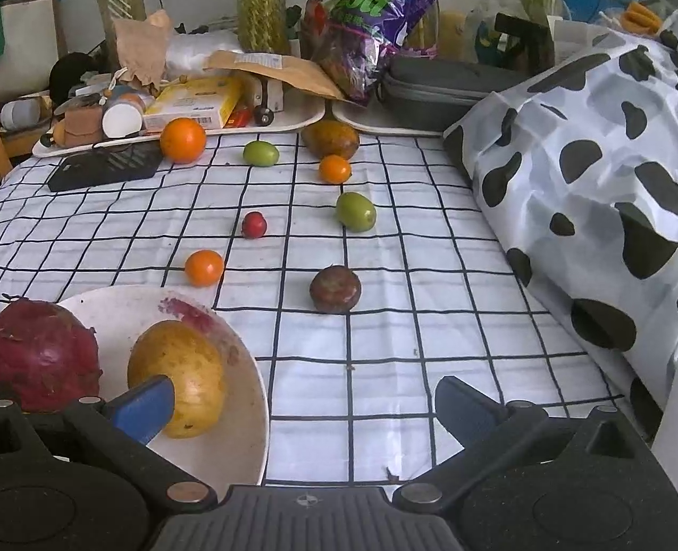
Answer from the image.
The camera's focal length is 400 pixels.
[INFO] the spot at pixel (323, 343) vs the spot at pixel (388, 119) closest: spot at pixel (323, 343)
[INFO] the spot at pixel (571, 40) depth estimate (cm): 40.0
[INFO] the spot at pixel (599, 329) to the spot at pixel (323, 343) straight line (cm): 19.9
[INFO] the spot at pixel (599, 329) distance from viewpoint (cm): 24.1
